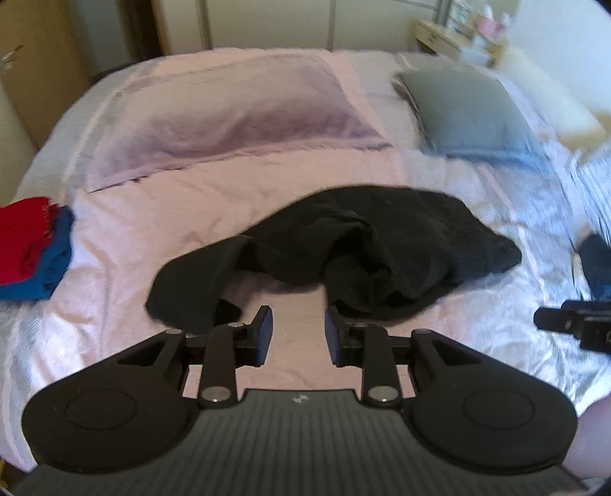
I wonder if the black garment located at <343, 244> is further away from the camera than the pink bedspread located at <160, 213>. Nope.
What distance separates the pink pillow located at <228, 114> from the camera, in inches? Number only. 23.1
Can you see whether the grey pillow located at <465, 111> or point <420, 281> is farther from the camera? grey pillow located at <465, 111>
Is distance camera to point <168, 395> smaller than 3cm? Nope.
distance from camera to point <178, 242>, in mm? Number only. 500
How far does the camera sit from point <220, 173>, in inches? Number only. 23.0
